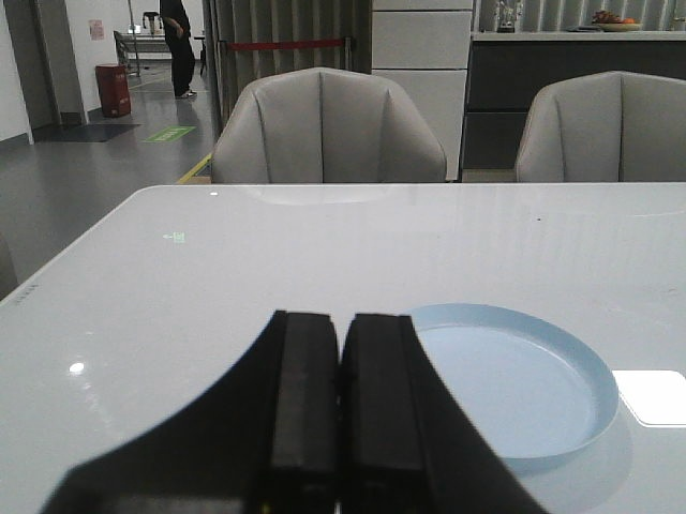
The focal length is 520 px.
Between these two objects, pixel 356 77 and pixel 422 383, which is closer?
pixel 422 383

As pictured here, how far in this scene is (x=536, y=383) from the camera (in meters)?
0.405

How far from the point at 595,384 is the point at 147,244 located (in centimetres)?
52.0

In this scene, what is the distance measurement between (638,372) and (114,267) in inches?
21.01

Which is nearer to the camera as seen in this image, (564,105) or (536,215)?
(536,215)

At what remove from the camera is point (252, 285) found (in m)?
0.560

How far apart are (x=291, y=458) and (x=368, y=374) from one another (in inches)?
0.91

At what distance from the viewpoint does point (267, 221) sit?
741 millimetres

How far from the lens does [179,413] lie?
0.253 ft

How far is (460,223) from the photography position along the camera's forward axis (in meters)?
0.732

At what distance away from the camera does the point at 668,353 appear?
0.440 metres

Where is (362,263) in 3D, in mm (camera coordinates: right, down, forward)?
(22, 36, 608)

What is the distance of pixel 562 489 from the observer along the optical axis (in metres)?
0.314

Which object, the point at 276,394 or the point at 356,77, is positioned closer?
the point at 276,394

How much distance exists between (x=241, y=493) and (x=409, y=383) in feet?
0.119

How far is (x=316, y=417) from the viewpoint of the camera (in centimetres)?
8.0

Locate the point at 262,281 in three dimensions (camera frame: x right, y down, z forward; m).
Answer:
(-0.089, 0.052, 0.568)

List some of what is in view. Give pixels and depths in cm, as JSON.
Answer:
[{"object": "plate", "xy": [515, 379], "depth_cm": 41.1}]
